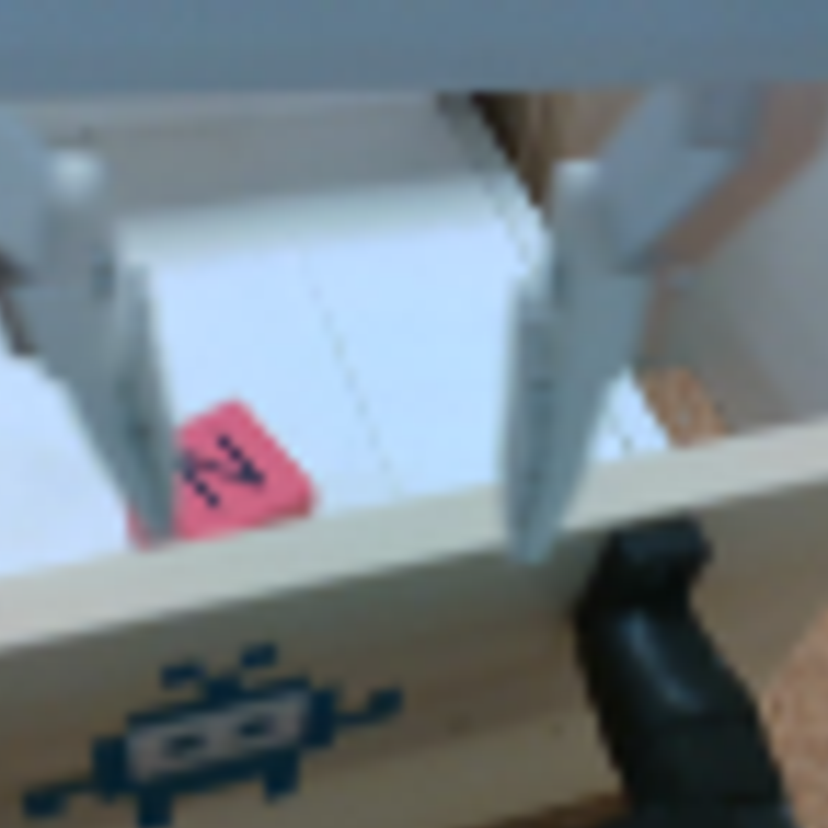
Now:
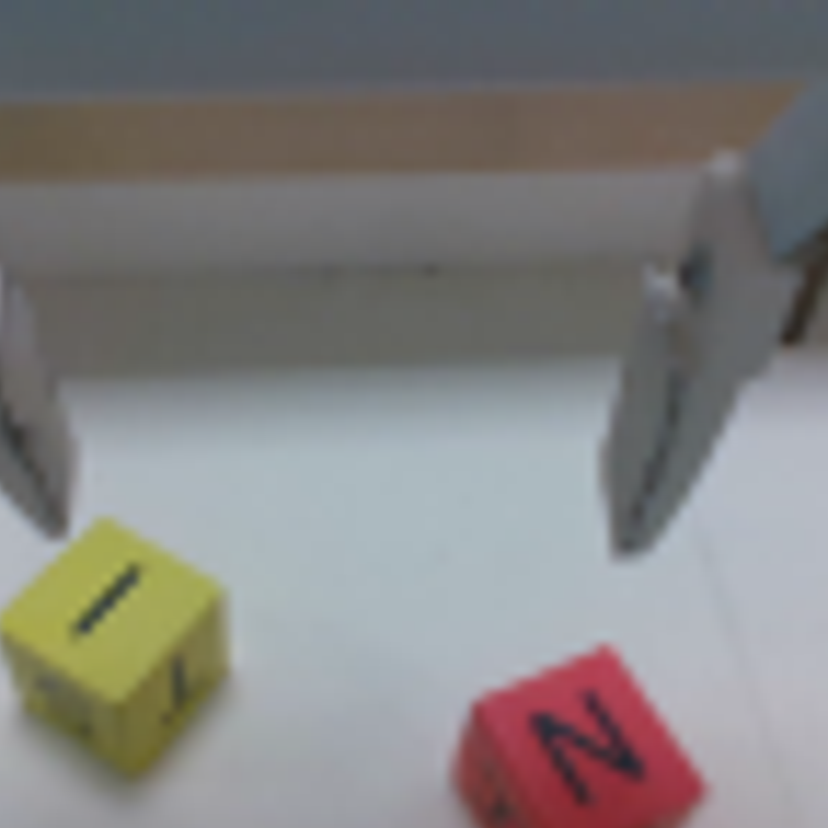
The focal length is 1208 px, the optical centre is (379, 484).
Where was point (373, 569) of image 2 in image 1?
[45, 387]
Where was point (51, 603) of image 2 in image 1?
out of view
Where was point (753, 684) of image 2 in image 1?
[374, 436]
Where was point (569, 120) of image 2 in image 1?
out of view
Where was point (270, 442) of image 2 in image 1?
out of view
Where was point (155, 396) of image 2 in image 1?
out of view
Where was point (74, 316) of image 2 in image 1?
out of view
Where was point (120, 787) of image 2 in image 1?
out of view
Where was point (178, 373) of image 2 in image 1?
out of view
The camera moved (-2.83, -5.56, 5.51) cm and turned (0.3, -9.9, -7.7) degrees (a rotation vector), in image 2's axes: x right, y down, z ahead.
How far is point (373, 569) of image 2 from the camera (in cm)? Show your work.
Same point in image 1: (45, 387)
Lens distortion: small
Corrected for the turn = (45, 387) rotated by (-0.3, 9.9, 7.7) degrees = (276, 367)
Disparity in y = 367 - 569 = -202 px
Pixels from centre = 367 - 484 = -117 px
Depth = (focal length * move down - pixels from centre * move ahead) / disparity = (1208 * (-5.56) - (-117) * 5.51) / (-202) = (-6716.48 - (-644.67)) / (-202) = -6071.81 / (-202) = 30.1 cm
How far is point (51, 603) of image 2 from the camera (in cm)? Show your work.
Same point in image 1: out of view, so can't triangulate
Estimated depth ~ 24.9 cm
